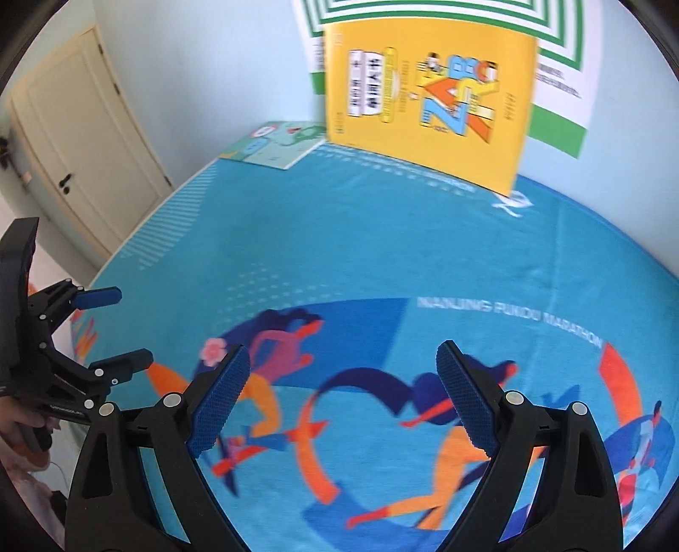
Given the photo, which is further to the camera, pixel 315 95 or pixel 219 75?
pixel 219 75

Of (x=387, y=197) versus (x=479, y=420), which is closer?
(x=479, y=420)

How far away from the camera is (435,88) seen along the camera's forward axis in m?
0.270

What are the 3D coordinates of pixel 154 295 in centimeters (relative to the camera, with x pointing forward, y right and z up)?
(29.7, -26.5, -2.6)

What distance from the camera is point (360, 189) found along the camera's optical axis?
343 mm

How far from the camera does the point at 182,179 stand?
59.30 inches

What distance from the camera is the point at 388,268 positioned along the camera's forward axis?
260mm

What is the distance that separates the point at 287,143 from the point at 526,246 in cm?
45.8

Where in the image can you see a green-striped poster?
(556, 77)

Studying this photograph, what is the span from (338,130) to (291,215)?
0.205 metres

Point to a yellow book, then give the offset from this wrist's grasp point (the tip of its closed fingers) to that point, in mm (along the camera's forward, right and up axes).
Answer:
(425,102), offset (162, 113, 280)

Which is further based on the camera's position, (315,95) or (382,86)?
(315,95)

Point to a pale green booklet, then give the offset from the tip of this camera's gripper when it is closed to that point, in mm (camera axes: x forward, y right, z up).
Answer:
[276,147], offset (340, -136, 299)

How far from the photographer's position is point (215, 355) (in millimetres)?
234

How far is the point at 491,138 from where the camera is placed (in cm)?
26.3

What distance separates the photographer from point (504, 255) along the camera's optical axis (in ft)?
0.802

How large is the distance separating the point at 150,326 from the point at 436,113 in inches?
18.86

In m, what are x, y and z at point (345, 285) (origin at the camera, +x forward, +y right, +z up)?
(0.257, 0.003, -0.008)

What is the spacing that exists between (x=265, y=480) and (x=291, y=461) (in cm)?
3.1

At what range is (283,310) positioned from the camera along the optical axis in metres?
0.252
